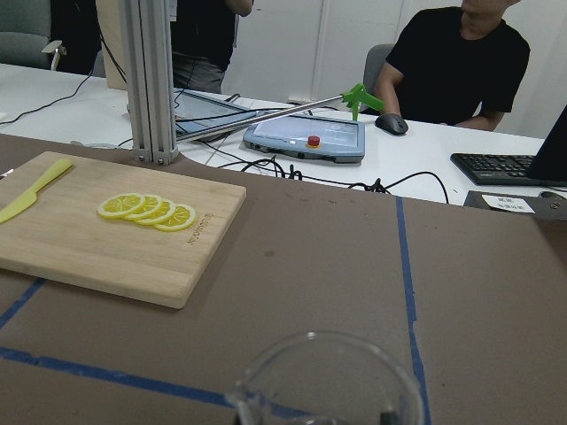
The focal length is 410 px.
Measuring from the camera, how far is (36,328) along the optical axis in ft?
1.264

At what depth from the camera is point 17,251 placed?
0.447 meters

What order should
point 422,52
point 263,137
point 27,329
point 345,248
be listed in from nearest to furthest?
point 27,329
point 345,248
point 263,137
point 422,52

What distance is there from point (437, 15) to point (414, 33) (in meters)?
0.095

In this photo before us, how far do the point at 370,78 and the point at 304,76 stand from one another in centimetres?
82.2

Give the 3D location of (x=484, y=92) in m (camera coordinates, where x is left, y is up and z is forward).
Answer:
(-0.723, 0.430, 1.483)

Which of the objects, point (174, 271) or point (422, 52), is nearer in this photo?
point (174, 271)

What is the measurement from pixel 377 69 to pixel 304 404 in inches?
61.37

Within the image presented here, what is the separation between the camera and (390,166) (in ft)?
3.236

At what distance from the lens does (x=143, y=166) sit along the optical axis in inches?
25.46

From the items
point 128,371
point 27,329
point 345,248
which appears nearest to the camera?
point 128,371

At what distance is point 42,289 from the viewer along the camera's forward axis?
427mm

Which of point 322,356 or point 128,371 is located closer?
point 128,371

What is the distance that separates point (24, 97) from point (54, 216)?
2.843 feet

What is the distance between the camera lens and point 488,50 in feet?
4.672

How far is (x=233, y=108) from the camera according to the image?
44.70 inches

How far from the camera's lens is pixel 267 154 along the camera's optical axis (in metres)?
0.974

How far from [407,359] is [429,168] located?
0.691 m

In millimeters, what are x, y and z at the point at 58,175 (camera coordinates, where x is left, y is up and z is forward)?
(320, 50, 579)

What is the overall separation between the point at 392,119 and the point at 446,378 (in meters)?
0.926

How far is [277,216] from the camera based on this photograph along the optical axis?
22.80 inches

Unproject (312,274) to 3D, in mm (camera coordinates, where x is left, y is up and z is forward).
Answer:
(-33, -75, 484)

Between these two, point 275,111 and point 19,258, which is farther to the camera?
point 275,111
